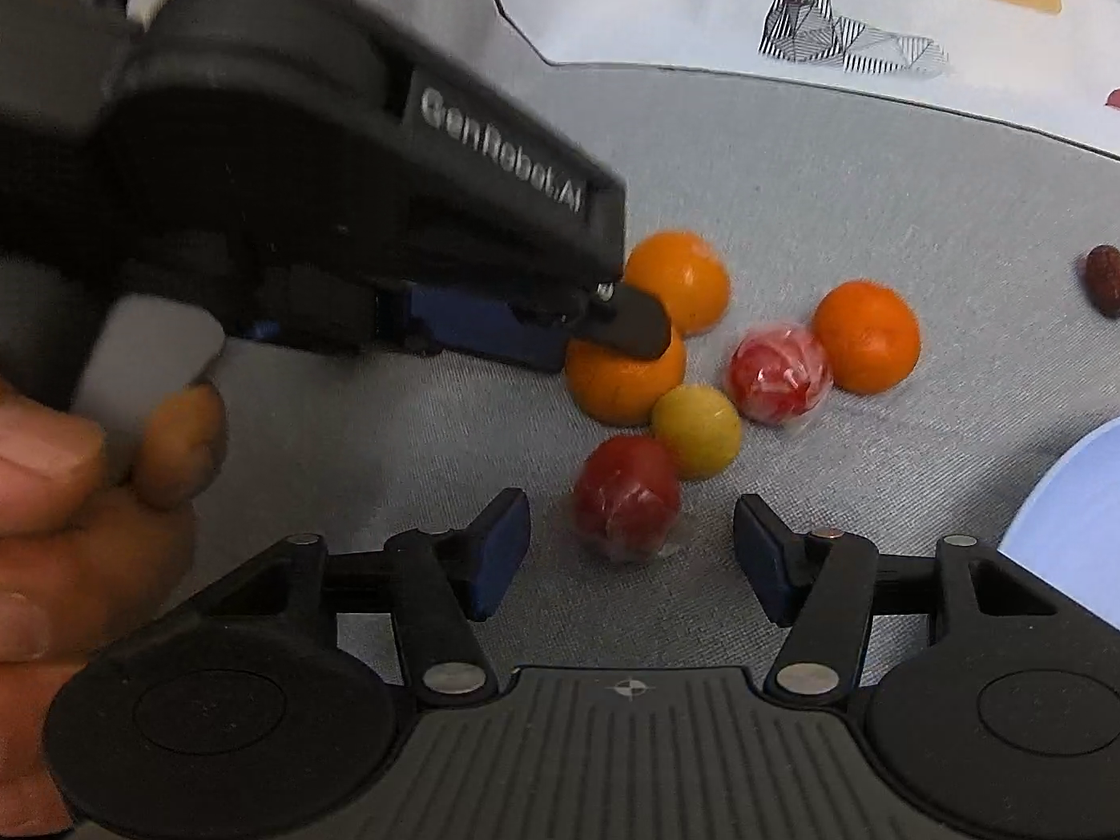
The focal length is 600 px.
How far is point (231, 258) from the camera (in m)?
0.081
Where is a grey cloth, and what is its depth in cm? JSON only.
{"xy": [813, 190], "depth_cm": 25.6}
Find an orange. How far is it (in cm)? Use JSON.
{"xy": [867, 328], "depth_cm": 17.8}
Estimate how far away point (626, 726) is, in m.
0.049
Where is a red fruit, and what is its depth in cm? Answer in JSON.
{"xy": [626, 498], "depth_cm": 15.2}
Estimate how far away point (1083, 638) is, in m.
0.053
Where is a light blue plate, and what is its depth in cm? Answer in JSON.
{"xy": [1116, 530], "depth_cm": 13.7}
